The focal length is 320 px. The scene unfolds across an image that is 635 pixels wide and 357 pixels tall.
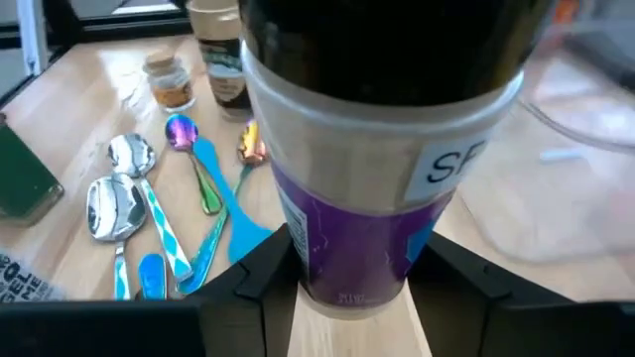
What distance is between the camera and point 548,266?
20.6 centimetres

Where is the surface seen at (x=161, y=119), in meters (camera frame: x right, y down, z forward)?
(-0.176, -0.067, 0.354)

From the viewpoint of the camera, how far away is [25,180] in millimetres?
241

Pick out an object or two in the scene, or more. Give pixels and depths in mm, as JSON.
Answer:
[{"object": "purple-labelled spice bottle", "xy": [362, 188], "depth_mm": 52}]

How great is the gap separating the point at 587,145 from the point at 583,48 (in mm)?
192

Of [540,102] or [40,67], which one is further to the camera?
[40,67]

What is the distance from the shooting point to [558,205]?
9.48 inches

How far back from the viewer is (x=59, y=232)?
24.6cm

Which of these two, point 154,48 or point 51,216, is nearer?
point 51,216

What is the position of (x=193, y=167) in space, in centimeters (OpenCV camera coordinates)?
(-11.5, -1.2, 29.2)

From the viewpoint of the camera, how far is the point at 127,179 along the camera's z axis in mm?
252

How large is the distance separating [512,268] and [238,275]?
202 millimetres

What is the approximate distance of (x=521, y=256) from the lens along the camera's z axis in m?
0.212

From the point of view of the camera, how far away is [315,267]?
3.05 inches

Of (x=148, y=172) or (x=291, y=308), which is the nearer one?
(x=291, y=308)

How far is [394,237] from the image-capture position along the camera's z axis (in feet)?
0.208

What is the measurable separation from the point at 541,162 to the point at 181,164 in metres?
0.322

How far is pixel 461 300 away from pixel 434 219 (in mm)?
19
